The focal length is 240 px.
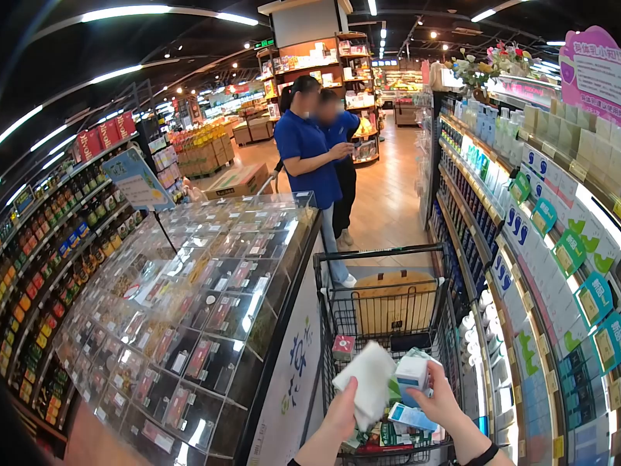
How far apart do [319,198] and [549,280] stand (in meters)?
1.388

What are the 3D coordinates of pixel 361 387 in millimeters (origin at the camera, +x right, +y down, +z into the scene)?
(88, 288, 370)

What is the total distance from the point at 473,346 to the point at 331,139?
5.752ft

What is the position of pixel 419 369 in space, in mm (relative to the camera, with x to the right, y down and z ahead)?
(181, 237, 331)

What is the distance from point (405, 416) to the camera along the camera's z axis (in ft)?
1.530

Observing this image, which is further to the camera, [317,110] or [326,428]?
[317,110]

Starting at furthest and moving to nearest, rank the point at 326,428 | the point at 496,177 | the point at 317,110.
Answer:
1. the point at 317,110
2. the point at 496,177
3. the point at 326,428

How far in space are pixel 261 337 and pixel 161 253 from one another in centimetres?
103.6

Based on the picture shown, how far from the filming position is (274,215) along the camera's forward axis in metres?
1.369

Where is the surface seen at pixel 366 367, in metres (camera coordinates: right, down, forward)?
(0.101, 0.258, 0.397)

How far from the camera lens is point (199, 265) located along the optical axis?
1.138 meters

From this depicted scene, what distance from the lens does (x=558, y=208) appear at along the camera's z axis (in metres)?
0.379

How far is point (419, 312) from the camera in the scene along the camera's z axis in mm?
793

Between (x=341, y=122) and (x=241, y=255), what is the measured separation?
1.336 metres

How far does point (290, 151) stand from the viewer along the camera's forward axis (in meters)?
1.368

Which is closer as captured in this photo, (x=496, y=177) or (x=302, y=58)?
(x=496, y=177)

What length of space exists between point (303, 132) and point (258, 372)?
1271 millimetres

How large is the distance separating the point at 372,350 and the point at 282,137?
4.121 ft

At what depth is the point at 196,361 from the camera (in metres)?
0.664

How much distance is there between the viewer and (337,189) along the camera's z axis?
5.546ft

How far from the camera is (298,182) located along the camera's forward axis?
1539mm

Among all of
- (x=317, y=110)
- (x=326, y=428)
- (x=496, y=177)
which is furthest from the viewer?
(x=317, y=110)
